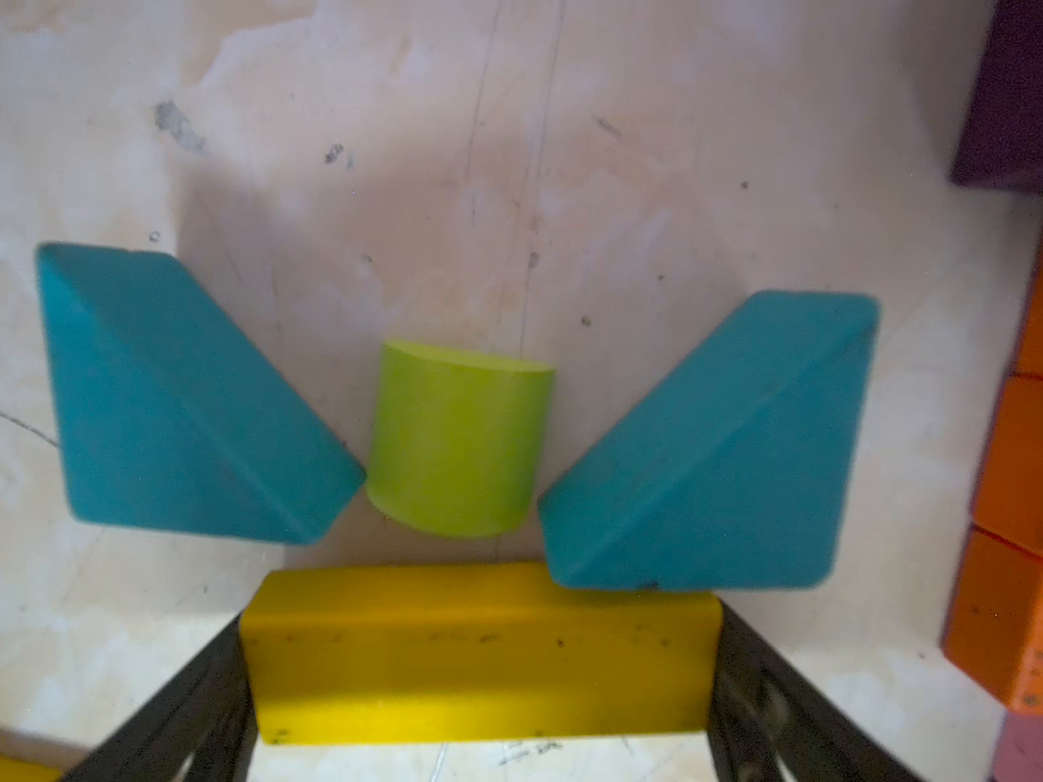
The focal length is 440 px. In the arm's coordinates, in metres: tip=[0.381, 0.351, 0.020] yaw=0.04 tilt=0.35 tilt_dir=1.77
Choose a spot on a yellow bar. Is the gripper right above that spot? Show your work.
Yellow bar: pixel (482, 676)
Going straight down, the gripper lands at: (470, 635)
Offset right in the image ≈ 0.002 m
Offset up in the image ≈ 0.002 m
Image right, in the arm's axes = (cos(yaw), sin(yaw)) = (cos(0.04), sin(0.04)) = (0.999, 0.040)
Image up, in the arm's axes = (-sin(yaw), cos(yaw)) = (-0.040, 0.999)
Move = offset right * image right + offset up * image up = 0.002 * (0.999, 0.040) + 0.002 * (-0.040, 0.999) = (0.002, 0.002) m
New position = tip + move = (0.381, 0.351) + (0.002, 0.002) = (0.383, 0.353) m
Distance to move = sqrt(0.002^2 + 0.002^2) = 0.003 m
Lined up (within 0.02 m)? 0.003 < 0.02, so yes
